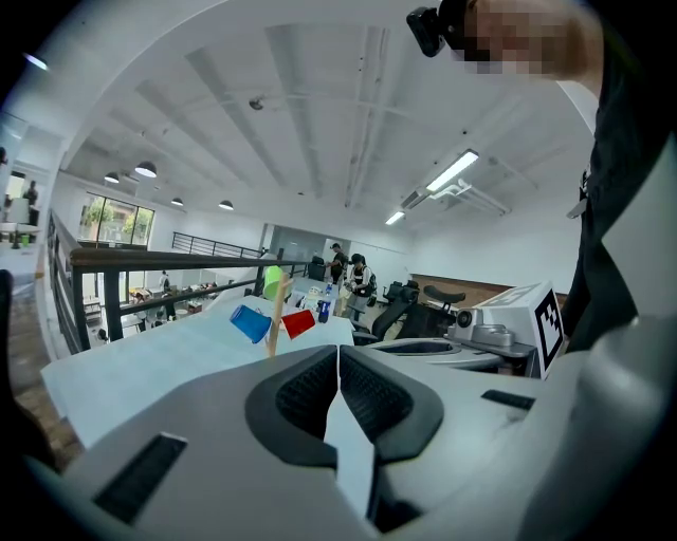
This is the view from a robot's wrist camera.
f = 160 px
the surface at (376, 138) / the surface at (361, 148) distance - 0.4 meters
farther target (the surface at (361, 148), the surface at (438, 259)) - the surface at (438, 259)
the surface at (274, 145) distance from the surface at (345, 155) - 1.9 meters
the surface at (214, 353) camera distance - 0.4 meters
